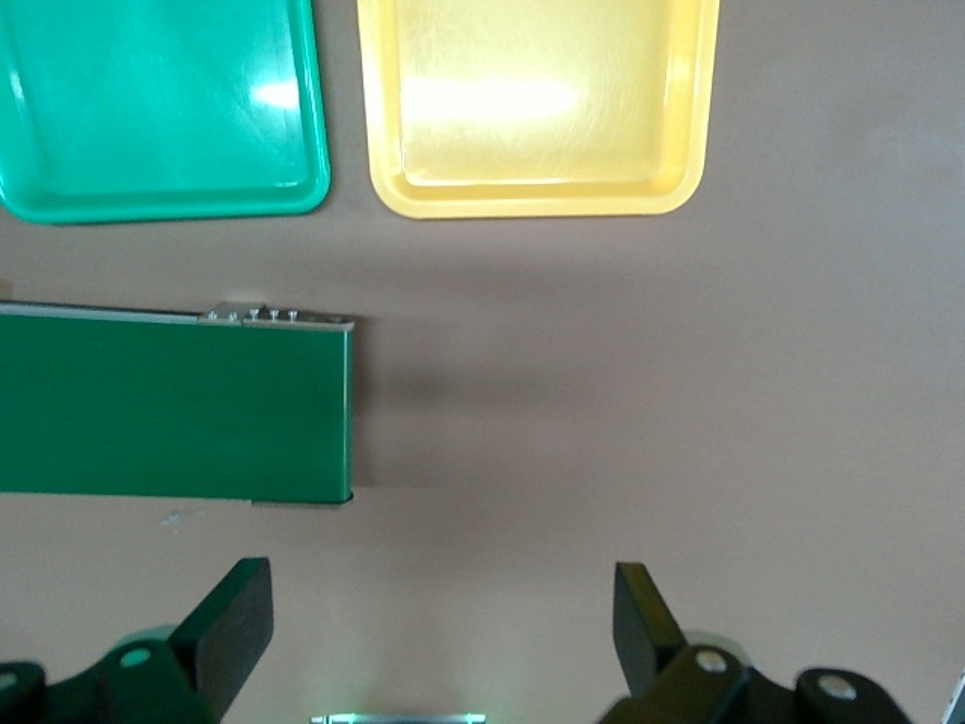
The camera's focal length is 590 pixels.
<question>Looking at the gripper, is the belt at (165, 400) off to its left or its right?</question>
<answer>left</answer>
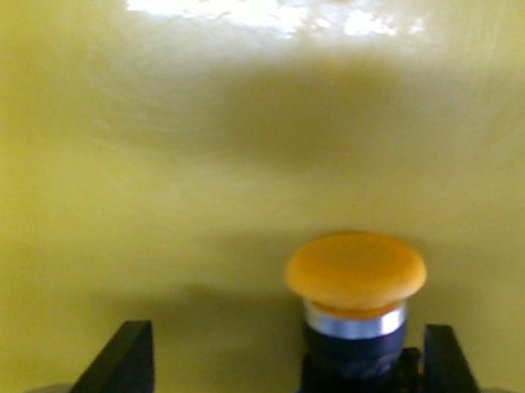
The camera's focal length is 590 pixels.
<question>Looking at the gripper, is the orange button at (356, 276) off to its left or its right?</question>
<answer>right</answer>
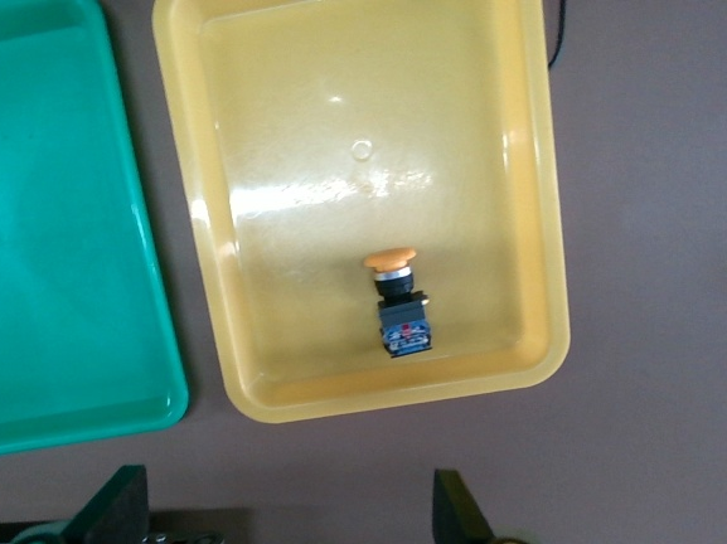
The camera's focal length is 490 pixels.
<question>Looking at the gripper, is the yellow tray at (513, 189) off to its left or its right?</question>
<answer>right</answer>
